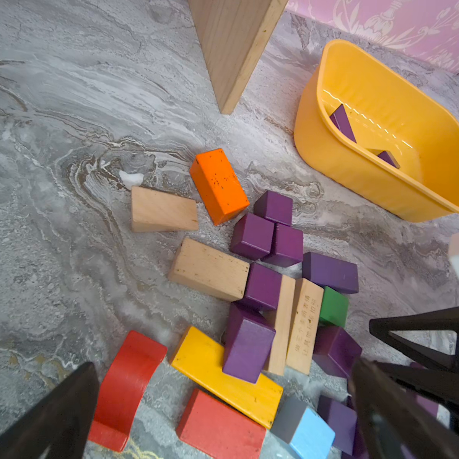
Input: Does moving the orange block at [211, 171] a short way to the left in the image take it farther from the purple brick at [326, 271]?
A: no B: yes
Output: B
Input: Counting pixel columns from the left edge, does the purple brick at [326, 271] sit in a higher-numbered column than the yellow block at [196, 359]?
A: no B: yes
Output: B
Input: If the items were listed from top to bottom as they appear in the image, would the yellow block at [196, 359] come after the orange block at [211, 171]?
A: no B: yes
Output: B
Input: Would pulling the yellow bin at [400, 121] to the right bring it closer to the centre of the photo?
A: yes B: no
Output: B
